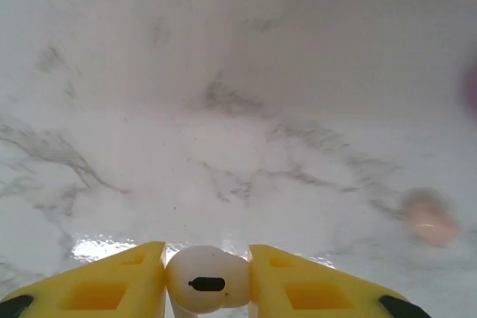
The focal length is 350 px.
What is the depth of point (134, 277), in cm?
7.1
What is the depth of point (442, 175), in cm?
16.5
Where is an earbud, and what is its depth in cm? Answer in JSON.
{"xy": [206, 277], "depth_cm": 7.9}
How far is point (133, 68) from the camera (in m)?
0.173
